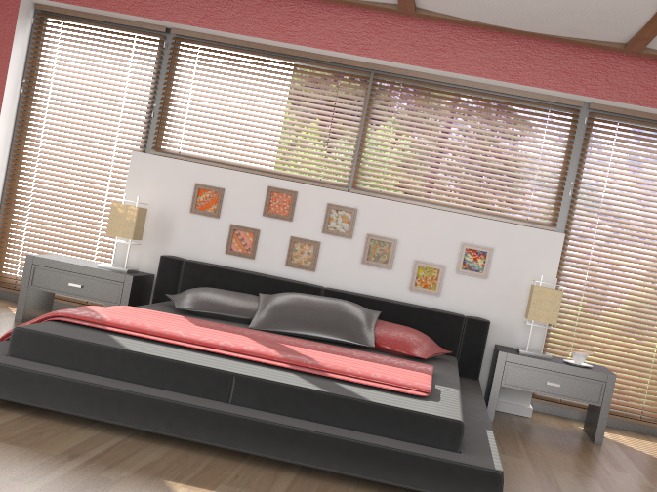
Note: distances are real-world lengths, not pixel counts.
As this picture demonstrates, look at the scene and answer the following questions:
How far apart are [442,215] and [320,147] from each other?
39.6 inches

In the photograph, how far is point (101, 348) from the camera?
348 centimetres

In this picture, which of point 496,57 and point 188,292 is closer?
point 188,292

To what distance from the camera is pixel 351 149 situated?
234 inches

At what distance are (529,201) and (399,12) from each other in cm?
153

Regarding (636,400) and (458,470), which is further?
(636,400)

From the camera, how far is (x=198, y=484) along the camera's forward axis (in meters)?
2.93

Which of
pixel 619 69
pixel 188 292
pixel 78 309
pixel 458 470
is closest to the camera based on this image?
pixel 458 470

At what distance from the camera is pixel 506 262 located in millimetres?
5523

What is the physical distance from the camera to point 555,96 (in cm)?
574

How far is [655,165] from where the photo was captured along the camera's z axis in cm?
573

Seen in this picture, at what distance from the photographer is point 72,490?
8.71 feet

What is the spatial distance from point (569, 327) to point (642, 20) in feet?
6.82

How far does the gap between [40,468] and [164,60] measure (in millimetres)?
3913

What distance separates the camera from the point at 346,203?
5664 millimetres

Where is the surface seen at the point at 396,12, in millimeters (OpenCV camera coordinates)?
(433, -1471, 5493)

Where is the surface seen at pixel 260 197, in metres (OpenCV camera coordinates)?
(-0.45, -0.32, 5.74)

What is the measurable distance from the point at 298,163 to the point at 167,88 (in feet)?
3.48

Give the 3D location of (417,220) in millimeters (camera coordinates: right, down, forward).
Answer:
(577, -167, 5601)

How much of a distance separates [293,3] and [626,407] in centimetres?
350

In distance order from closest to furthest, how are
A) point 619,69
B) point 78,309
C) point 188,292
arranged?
point 78,309
point 188,292
point 619,69

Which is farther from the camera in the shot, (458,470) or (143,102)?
(143,102)

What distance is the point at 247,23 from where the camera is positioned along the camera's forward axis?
5.87 metres
